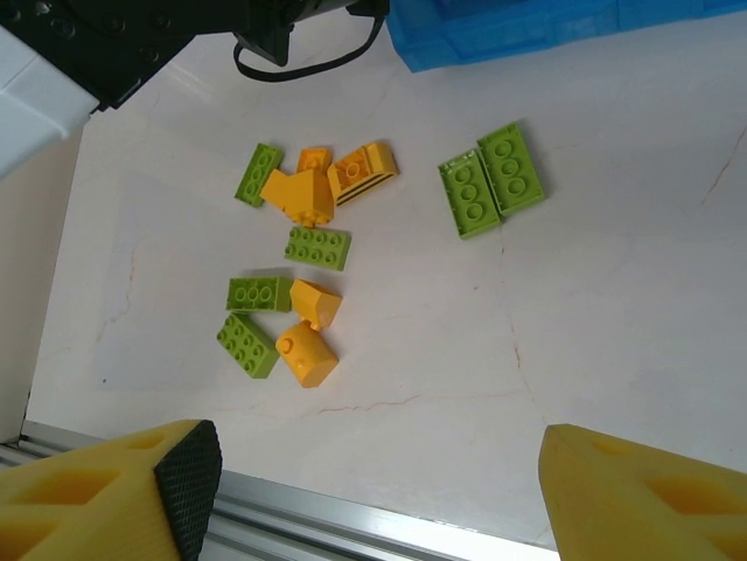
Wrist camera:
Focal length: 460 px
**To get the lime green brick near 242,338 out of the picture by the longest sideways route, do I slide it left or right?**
right

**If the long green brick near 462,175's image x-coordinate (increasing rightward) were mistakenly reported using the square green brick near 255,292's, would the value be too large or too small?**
too small

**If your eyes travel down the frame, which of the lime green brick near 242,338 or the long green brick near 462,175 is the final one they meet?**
the lime green brick

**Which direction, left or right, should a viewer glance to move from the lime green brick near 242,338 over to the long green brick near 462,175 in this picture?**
right

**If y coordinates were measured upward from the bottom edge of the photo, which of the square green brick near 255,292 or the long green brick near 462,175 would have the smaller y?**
the square green brick

